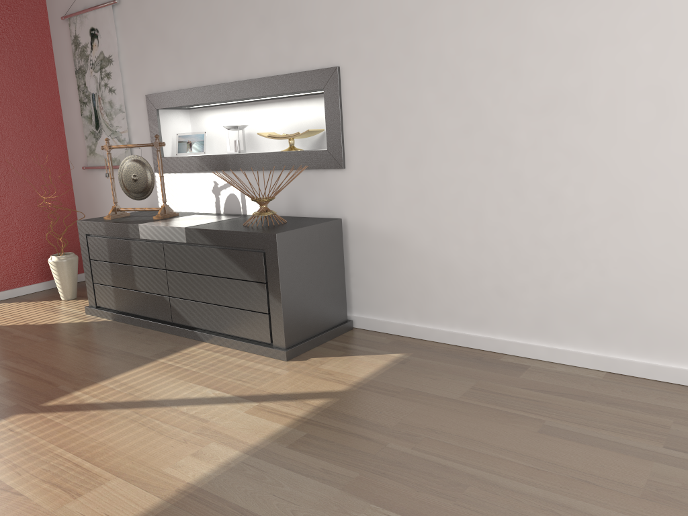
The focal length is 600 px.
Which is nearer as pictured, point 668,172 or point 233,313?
point 668,172

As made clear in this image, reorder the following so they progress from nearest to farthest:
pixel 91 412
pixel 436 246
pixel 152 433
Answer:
1. pixel 152 433
2. pixel 91 412
3. pixel 436 246

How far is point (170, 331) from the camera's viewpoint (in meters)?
3.32

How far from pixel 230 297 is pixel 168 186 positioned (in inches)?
53.5

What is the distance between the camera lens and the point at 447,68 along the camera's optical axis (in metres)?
2.67

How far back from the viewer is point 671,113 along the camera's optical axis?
218 centimetres

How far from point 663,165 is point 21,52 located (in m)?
4.29

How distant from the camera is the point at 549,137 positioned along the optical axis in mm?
2457

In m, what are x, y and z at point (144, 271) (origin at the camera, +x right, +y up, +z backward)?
(-1.13, -0.07, -3.39)

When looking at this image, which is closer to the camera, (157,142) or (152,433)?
(152,433)

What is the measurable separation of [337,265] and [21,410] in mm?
1562

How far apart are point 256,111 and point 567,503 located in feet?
9.45

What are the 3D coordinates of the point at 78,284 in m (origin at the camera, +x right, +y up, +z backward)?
(-2.11, -0.21, -4.72)

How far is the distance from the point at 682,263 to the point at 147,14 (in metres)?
3.36

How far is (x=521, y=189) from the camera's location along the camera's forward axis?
8.42 feet

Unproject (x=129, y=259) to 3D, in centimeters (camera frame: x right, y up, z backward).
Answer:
(-125, -1, -346)

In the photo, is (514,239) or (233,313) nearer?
(514,239)

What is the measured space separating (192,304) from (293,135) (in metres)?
1.09

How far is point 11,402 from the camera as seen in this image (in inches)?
99.0

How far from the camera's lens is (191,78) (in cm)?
367

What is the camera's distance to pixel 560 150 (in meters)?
2.44

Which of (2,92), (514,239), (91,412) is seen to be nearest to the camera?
(91,412)

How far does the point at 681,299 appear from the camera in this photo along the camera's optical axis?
89.7 inches
